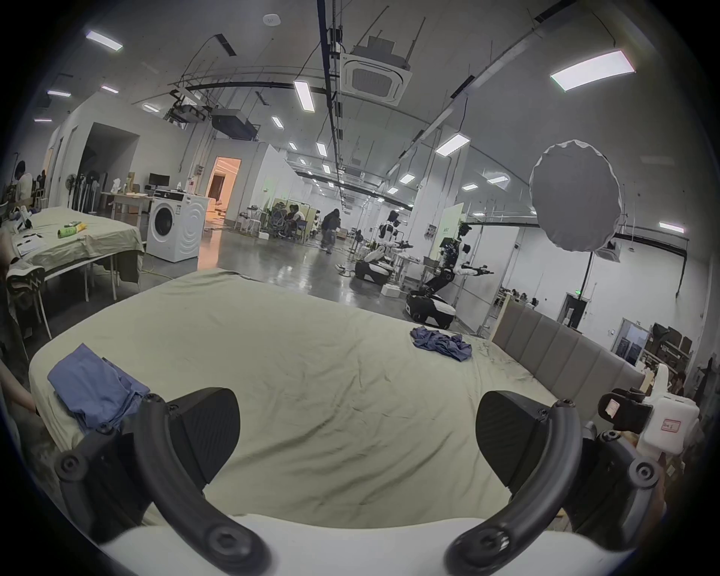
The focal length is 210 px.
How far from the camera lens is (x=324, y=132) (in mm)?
6204

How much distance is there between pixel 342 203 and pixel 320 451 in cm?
797.1

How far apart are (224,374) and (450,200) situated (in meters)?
6.972

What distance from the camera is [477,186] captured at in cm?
734.4

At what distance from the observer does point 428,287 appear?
293.0 cm

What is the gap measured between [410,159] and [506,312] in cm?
744.4

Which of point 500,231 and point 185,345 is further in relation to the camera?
point 500,231

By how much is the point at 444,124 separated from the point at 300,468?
303.01 inches

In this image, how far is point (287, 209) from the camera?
6.476 m

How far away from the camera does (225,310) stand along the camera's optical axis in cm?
69.4

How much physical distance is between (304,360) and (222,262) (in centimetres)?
280.3

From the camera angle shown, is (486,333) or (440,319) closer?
(440,319)

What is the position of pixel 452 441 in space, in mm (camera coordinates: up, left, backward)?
(-389, -236, -418)

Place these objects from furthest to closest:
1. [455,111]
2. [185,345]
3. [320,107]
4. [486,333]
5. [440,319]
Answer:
[320,107] → [455,111] → [486,333] → [440,319] → [185,345]

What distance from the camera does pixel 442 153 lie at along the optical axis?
166.42 inches

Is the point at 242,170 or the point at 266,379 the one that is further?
the point at 242,170

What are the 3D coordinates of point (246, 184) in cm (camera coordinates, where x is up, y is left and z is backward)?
(340.5, 368.3, -578.3)

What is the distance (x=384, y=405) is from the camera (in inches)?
20.12

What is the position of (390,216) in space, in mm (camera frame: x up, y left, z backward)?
(1506, -646, -4275)

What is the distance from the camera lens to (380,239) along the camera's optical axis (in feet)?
14.158

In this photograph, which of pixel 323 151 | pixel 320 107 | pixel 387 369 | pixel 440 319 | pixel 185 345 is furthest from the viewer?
pixel 323 151

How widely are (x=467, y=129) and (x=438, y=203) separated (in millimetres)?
2661

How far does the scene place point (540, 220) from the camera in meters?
1.260
